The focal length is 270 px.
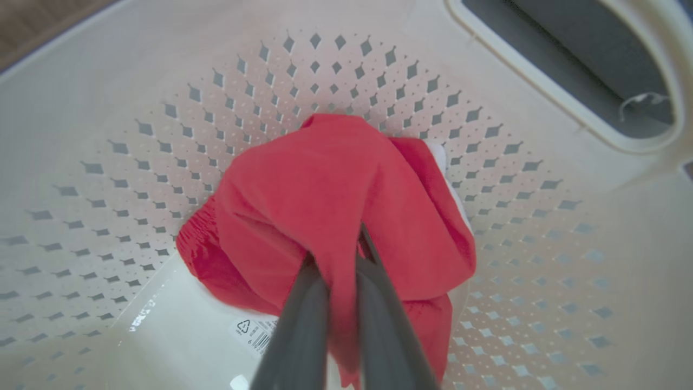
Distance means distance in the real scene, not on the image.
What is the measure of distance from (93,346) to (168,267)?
6.4cm

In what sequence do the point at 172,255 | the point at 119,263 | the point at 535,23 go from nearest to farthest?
the point at 119,263, the point at 172,255, the point at 535,23

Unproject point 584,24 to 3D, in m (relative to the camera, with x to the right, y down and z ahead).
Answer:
(0.185, -0.129, 0.191)

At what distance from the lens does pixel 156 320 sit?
0.571ft

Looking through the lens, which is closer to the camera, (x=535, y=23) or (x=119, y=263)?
(x=119, y=263)

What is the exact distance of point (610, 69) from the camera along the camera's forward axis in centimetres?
20.1

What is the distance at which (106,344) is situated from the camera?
0.525 feet

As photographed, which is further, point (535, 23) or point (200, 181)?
point (535, 23)

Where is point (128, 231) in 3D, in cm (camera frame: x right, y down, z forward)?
(-13.0, 2.5, 14.9)

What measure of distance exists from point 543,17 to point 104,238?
0.356 metres

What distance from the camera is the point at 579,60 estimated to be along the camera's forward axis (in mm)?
220

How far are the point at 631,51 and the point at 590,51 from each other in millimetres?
29

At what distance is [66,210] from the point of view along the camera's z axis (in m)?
0.111

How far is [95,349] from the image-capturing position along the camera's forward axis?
0.156 meters

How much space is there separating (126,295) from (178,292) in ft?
0.106

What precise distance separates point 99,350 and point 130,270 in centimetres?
5.6

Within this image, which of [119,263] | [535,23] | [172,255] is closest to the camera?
[119,263]

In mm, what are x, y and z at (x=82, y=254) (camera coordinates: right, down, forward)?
(-144, 36, 133)

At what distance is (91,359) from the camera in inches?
6.03

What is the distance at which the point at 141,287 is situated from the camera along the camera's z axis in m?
0.175

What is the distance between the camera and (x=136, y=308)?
173 millimetres
